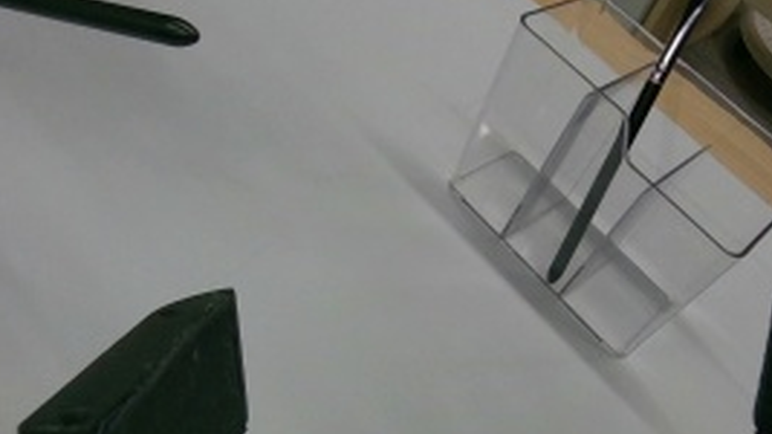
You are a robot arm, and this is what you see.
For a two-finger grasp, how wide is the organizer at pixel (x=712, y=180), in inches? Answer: 4.8 in.
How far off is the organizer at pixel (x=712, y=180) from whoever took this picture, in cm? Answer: 28.0 cm.
